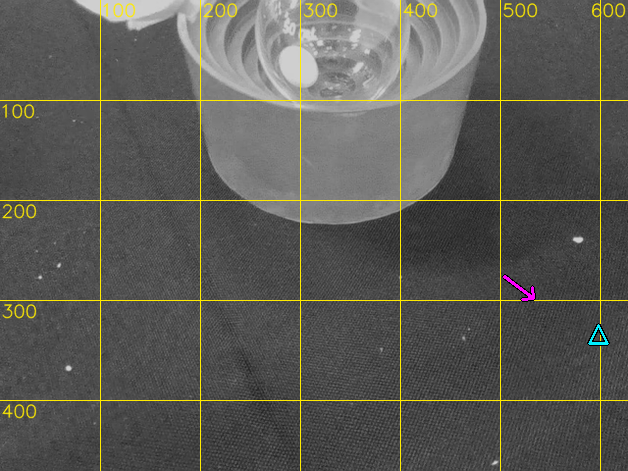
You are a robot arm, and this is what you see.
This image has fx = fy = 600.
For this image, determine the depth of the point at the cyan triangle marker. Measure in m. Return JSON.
{"estimate_m": 0.173}
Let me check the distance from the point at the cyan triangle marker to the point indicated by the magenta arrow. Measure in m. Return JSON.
{"estimate_m": 0.020}
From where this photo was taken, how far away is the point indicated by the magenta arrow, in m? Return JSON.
{"estimate_m": 0.180}
